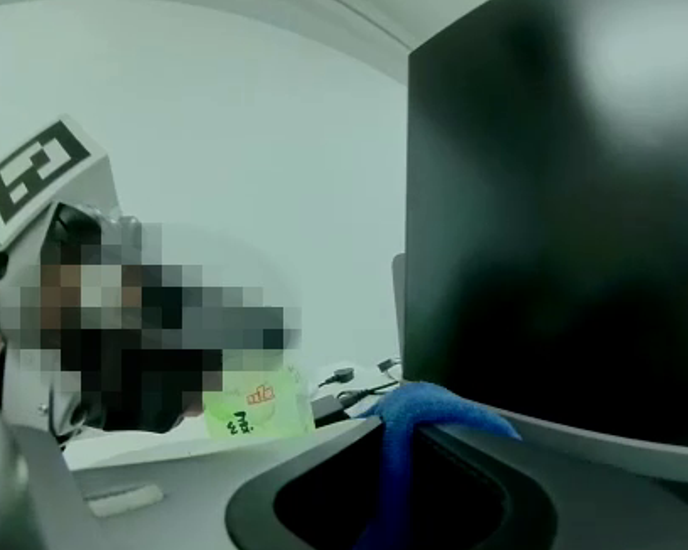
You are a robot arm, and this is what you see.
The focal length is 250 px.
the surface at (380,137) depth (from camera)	63.5 in.
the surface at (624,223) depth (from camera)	2.8 in.
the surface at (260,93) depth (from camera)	47.3 in.
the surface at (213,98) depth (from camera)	42.3 in.
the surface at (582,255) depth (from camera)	3.5 in.
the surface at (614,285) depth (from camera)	2.9 in.
